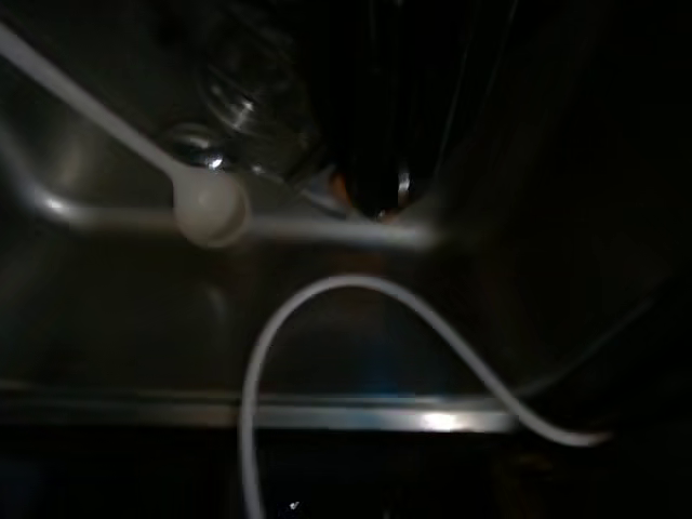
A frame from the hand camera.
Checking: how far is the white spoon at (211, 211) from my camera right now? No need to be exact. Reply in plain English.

I'd estimate 43 cm.

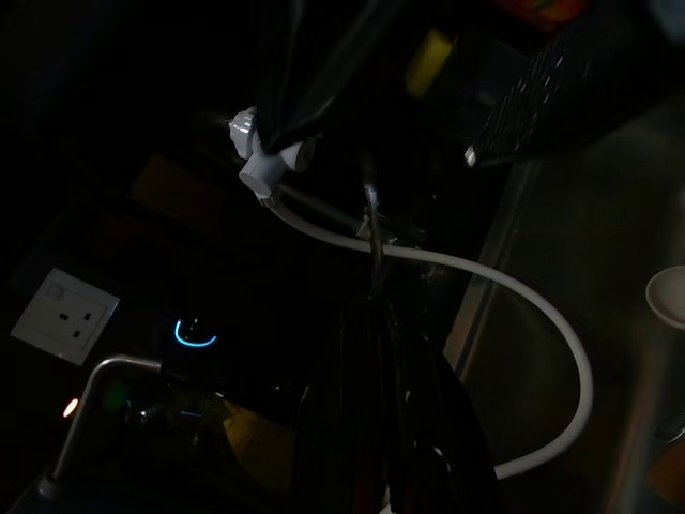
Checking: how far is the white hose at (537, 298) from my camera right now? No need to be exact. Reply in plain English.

I'd estimate 44 cm.

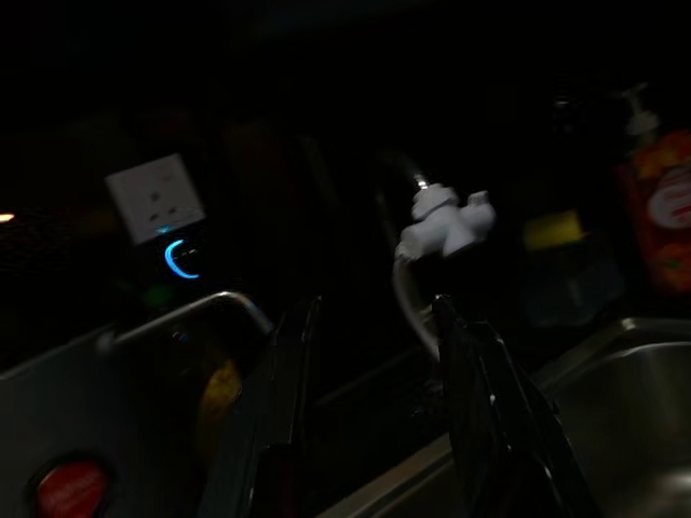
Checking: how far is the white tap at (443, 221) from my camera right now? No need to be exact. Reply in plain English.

I'd estimate 37 cm.

